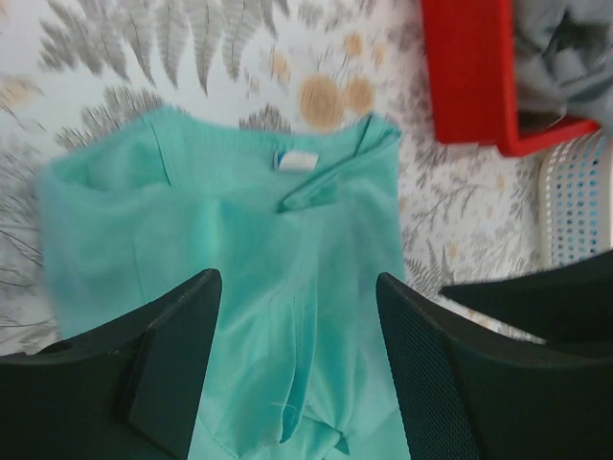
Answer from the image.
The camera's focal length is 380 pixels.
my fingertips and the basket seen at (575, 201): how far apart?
roughly 44.2 centimeters
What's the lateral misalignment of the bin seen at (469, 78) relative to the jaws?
My estimate is 13.9 centimeters to the right.
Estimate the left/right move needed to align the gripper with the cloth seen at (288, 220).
Roughly 0.6 centimeters to the left for the cloth seen at (288, 220).
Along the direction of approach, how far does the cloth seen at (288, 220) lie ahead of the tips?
Approximately 8.3 centimeters.
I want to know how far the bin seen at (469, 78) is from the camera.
I'd estimate 30.3 centimeters.
